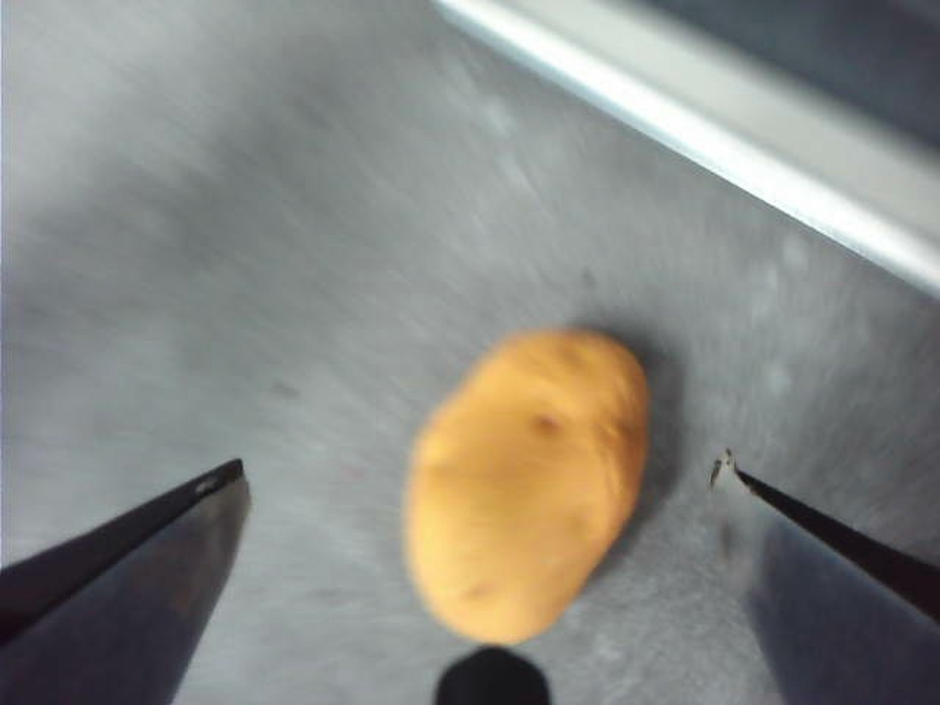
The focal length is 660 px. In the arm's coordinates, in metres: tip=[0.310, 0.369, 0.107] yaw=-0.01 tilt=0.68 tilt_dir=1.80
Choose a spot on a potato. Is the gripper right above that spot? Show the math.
Potato: at (529, 476)
Spot straight below the gripper: (510, 494)
Error right in the picture ~ 0.005 m
Error up in the picture ~ 0.005 m
Picture right, in the arm's axes = (cos(yaw), sin(yaw)) = (cos(-0.01), sin(-0.01)) = (1.000, -0.010)
Picture up, in the arm's axes = (-sin(yaw), cos(yaw)) = (0.010, 1.000)
Move = error right * picture right + error up * picture up = 0.005 * (1.000, -0.010) + 0.005 * (0.010, 1.000) = (0.005, 0.005) m
New position = tip + move = (0.310, 0.369) + (0.005, 0.005) = (0.315, 0.374) m
Length of the move = sqrt(0.005**2 + 0.005**2) = 0.007 m
Lined up (within 0.02 m)? 0.007 < 0.02, so yes
